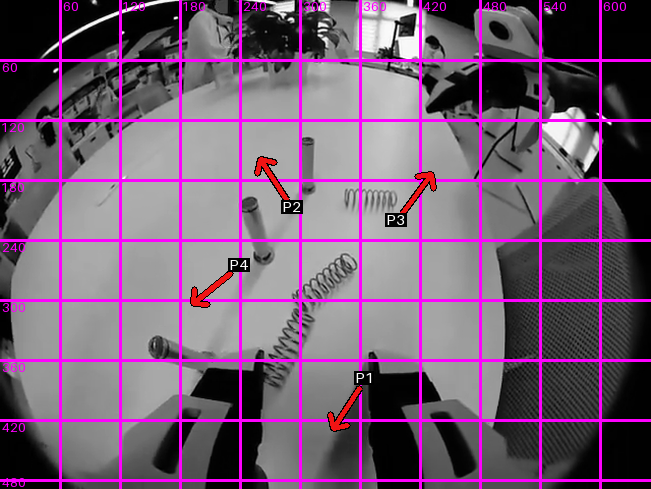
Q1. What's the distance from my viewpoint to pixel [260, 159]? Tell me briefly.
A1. About 25.3 cm.

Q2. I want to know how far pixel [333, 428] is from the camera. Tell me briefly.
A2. Around 9.9 cm.

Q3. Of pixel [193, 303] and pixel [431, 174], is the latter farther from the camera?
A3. yes

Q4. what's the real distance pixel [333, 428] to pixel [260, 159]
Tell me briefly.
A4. Around 28.8 cm, point to point.

